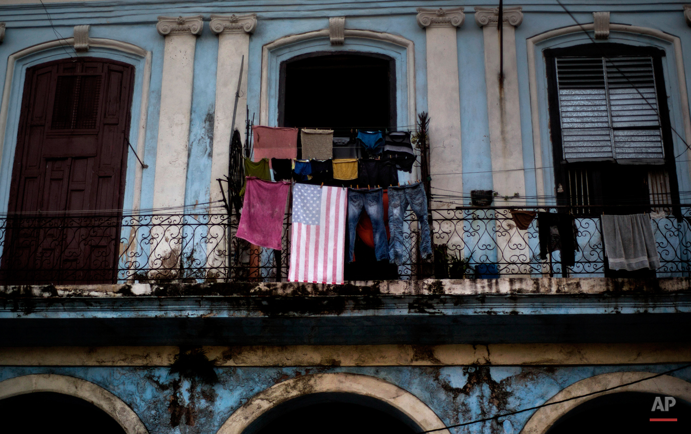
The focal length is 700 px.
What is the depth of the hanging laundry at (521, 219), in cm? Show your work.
Edges: (510, 212), (536, 212)
Actual size ~ 30.6 cm
Apparent size = 536 - 510 = 26 px
Distance = focal length * actual size / apparent size = 700 * 30.6 / 26 = 823.8 cm
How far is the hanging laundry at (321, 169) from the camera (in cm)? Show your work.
Edges: (319, 160), (319, 183)
Actual size ~ 28.8 cm
Apparent size = 183 - 160 = 23 px
Distance = focal length * actual size / apparent size = 700 * 28.8 / 23 = 876.5 cm
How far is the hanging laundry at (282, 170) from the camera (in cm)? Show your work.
Edges: (279, 158), (279, 180)
Actual size ~ 28.0 cm
Apparent size = 180 - 158 = 22 px
Distance = focal length * actual size / apparent size = 700 * 28.0 / 22 = 890.9 cm
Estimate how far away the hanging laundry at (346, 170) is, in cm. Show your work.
Edges: (332, 169), (357, 169)
Actual size ~ 30.7 cm
Apparent size = 357 - 332 = 25 px
Distance = focal length * actual size / apparent size = 700 * 30.7 / 25 = 859.6 cm
